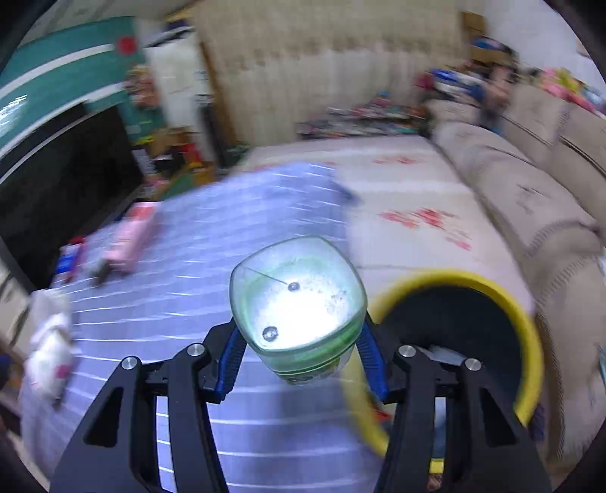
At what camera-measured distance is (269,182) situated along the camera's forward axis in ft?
1.168

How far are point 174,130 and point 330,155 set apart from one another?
5.011ft

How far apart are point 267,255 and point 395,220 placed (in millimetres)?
1076

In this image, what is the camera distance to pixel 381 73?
1.874m

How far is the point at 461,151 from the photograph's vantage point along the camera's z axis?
1126 mm

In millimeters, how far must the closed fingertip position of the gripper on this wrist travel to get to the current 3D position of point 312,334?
52

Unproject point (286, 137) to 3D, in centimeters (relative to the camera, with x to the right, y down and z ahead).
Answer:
(-16.8, -132.0, 254.7)

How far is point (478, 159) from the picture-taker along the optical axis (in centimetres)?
95.6

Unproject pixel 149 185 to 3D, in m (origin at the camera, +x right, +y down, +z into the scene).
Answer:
(-1.323, -0.547, 1.671)

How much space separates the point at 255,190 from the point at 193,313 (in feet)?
0.688

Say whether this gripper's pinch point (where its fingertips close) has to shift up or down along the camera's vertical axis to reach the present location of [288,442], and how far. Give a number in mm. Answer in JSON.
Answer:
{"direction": "down", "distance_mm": 99}

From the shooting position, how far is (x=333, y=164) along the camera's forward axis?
164.6cm

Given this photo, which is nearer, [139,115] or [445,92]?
[445,92]

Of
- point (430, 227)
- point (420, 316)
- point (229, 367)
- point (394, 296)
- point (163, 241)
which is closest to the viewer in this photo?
point (229, 367)

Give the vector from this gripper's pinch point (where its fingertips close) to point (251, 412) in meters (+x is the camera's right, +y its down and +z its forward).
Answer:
(-0.038, 0.086, 0.012)

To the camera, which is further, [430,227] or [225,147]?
[225,147]

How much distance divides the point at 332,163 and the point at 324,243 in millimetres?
1698

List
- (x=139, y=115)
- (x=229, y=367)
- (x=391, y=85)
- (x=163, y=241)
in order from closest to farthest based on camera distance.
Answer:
(x=229, y=367) < (x=163, y=241) < (x=139, y=115) < (x=391, y=85)

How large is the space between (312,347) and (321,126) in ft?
8.297

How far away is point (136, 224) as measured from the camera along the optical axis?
0.306 meters

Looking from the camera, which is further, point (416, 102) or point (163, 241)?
point (416, 102)

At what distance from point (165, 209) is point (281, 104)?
2.484 m

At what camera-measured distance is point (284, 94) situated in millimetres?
2210

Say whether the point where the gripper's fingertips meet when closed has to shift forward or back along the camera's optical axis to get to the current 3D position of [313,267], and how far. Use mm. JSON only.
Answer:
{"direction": "back", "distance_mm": 36}

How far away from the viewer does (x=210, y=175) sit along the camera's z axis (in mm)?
2185

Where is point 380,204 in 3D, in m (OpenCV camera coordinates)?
(0.422, -0.232, 1.171)

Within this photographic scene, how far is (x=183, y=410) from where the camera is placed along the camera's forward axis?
0.147 ft
